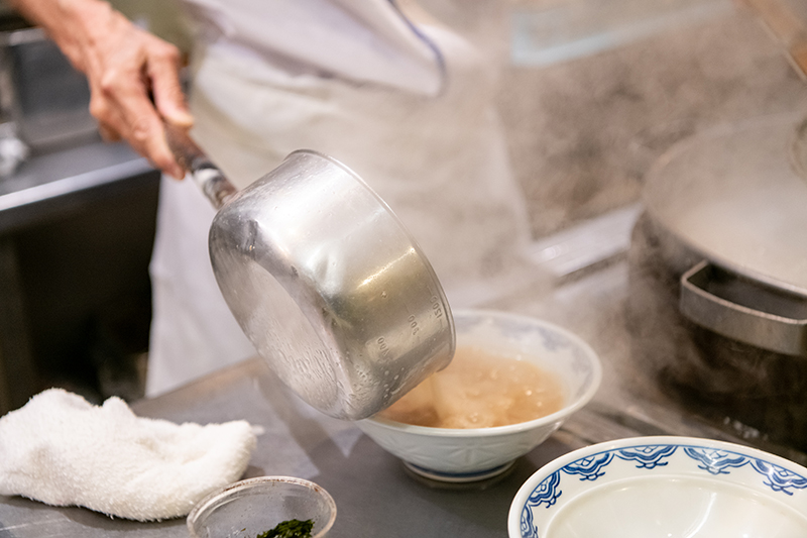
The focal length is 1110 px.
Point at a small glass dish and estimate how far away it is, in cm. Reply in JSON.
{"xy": [261, 508], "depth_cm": 79.2}
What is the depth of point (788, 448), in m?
0.862
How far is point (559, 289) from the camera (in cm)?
112.0
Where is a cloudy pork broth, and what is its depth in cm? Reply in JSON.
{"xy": [480, 394], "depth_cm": 90.1}
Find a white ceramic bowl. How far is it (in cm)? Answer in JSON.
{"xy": [495, 439], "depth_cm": 80.1}
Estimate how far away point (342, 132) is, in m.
1.190
